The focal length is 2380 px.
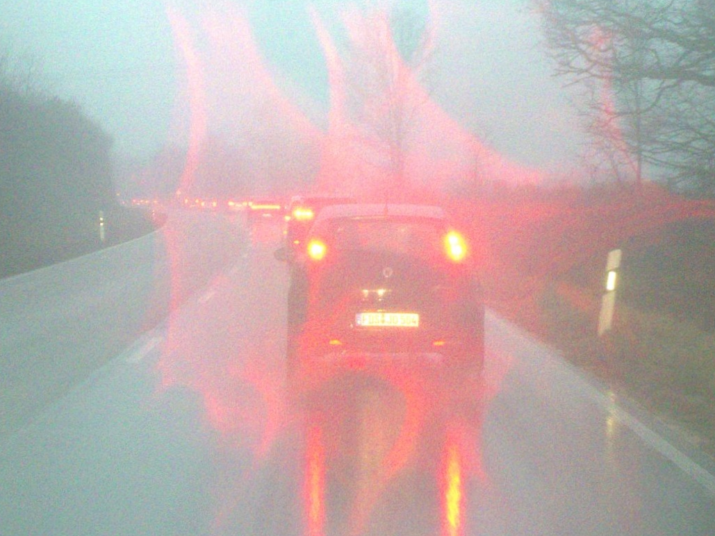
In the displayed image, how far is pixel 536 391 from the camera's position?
1890cm

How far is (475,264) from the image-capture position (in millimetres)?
19183

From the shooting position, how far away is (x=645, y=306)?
80.5 feet

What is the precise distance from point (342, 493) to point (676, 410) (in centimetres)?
327

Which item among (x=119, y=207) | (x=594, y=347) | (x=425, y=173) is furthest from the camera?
(x=119, y=207)

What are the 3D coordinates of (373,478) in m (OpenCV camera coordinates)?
(0.13, 1.65, 18.92)

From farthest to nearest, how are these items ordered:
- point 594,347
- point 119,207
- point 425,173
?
point 119,207 > point 594,347 > point 425,173

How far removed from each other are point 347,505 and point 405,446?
655 millimetres

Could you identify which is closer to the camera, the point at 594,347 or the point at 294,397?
the point at 294,397

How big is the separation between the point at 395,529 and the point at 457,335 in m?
1.61

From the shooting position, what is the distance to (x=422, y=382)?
18930 millimetres

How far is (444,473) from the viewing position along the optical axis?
19.0 meters

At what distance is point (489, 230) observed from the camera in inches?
746

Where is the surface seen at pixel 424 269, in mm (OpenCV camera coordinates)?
(537, 15, 18922)

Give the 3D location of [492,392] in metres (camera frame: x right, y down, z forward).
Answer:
(1.06, 0.98, 18.78)

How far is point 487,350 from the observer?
62.2 feet

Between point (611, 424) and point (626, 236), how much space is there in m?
1.94

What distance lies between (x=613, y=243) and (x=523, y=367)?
19.3 ft

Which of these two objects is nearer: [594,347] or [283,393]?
[283,393]

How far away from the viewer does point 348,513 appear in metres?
18.8

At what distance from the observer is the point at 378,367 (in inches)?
744

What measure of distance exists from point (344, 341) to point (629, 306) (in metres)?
6.39

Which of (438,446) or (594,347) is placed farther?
(594,347)
